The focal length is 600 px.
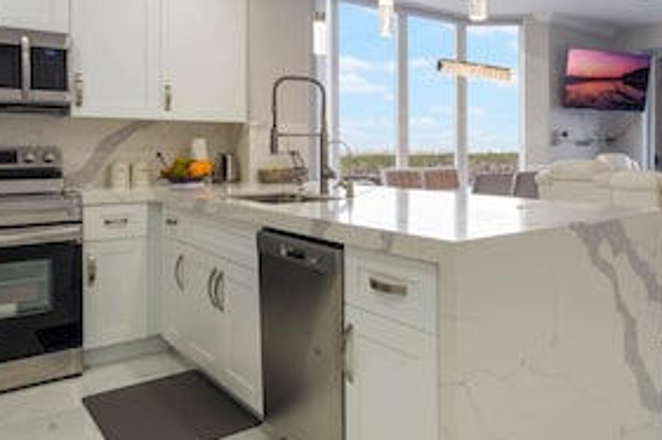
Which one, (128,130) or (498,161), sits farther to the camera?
(498,161)

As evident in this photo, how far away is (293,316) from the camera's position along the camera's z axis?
6.93ft

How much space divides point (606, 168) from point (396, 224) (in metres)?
1.92

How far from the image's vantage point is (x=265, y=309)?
2.33 m

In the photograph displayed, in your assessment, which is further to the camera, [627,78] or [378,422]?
[627,78]

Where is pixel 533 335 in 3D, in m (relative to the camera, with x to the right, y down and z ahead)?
(0.55, 0.30, 1.55)

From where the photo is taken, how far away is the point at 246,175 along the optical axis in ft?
13.7

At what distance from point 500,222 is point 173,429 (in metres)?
1.69

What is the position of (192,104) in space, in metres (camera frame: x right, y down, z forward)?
(-0.78, -0.73, 3.89)

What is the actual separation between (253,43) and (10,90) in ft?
4.33

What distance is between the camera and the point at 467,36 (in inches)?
241

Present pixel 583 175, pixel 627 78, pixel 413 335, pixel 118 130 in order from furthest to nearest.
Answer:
pixel 627 78 → pixel 118 130 → pixel 583 175 → pixel 413 335

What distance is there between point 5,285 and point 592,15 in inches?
221

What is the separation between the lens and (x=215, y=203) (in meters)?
2.72

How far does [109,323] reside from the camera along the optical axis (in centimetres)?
356

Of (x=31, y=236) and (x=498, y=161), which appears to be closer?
(x=31, y=236)

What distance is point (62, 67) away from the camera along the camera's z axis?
349cm

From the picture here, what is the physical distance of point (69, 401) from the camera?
124 inches

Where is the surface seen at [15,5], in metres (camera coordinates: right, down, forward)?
(-1.52, -1.11, 3.41)

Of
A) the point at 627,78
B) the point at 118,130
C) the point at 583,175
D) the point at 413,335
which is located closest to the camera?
the point at 413,335

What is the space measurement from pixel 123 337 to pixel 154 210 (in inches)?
26.6

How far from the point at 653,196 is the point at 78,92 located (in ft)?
10.1

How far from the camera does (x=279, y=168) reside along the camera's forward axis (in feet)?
13.6
